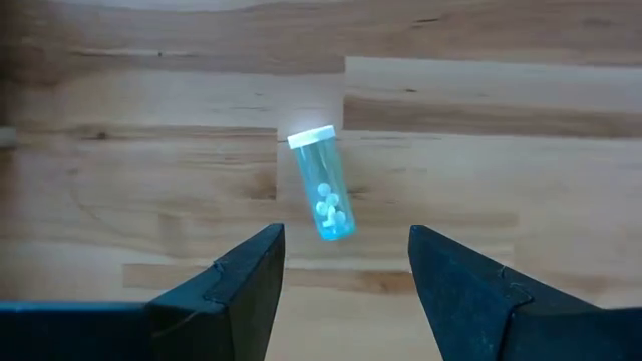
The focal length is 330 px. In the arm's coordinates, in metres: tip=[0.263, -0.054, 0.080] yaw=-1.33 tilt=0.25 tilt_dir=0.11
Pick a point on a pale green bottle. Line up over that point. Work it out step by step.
Pale green bottle: pixel (323, 185)
Where the gripper would land: (336, 202)
Offset right in the image ≈ -0.007 m
Offset up in the image ≈ 0.010 m
Image right, in the arm's axes = (cos(yaw), sin(yaw)) = (cos(-1.33), sin(-1.33)) = (0.238, -0.971)
Image up, in the arm's axes = (-sin(yaw), cos(yaw)) = (0.971, 0.238)
Move = offset right · image right + offset up · image up = -0.007 · (0.238, -0.971) + 0.010 · (0.971, 0.238) = (0.008, 0.009) m
New position = tip + move = (0.263, -0.054) + (0.008, 0.009) = (0.271, -0.045) m
Length of the move = √(0.008² + 0.009²) = 0.012 m
Lined up before the move (within 0.02 m)? 0.012 < 0.02, so yes
